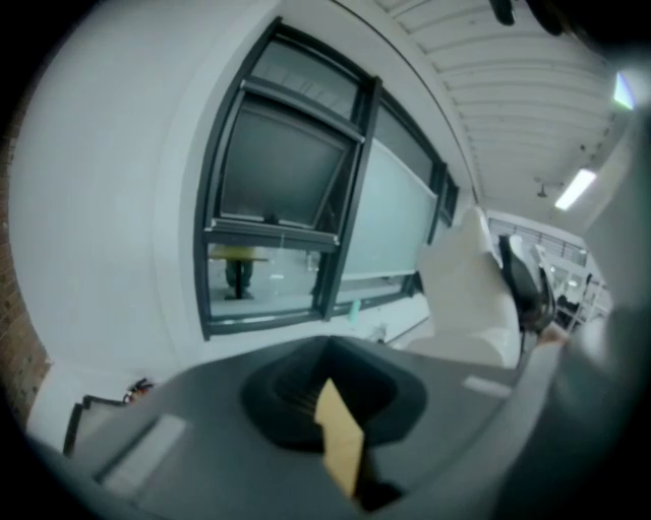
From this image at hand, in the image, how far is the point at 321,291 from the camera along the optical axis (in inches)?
50.63

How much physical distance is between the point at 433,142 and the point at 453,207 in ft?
5.288

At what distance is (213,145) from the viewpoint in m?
0.512

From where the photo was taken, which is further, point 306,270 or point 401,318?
point 401,318

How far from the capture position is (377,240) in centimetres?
151.0

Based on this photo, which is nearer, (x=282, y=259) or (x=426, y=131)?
(x=282, y=259)

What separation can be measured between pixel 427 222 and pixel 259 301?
238.0 cm

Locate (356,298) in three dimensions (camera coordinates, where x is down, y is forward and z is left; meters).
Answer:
(0.453, 1.749, -0.352)

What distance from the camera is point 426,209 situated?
1.903 m

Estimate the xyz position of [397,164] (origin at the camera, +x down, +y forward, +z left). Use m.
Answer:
(-0.991, 1.355, -0.730)

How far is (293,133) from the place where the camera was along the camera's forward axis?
2.788ft

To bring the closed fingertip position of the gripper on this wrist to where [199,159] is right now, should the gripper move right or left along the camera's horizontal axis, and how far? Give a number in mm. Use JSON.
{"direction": "left", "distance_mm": 542}

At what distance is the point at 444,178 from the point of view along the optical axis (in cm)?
188.4

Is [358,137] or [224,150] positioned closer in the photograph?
[224,150]

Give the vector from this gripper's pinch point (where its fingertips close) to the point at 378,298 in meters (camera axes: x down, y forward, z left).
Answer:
(0.462, 1.844, -0.691)

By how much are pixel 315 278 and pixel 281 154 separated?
1.004 metres

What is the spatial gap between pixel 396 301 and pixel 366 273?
89.2 centimetres

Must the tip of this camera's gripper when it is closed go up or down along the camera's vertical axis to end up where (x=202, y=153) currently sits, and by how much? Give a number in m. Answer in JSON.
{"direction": "up", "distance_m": 0.522}

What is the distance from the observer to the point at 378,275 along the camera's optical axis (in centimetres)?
169.7

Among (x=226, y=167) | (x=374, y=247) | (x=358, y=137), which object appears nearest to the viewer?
(x=226, y=167)

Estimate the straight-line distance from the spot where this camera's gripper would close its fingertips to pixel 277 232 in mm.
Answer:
817

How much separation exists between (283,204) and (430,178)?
2.302 m

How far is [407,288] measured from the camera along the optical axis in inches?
91.30

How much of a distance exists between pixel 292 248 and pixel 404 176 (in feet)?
4.813

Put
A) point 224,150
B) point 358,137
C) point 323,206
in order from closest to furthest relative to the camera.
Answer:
point 224,150 → point 358,137 → point 323,206

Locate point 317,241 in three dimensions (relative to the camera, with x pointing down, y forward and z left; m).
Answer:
(-0.123, 1.014, 0.057)

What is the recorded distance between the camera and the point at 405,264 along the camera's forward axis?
196.1 cm
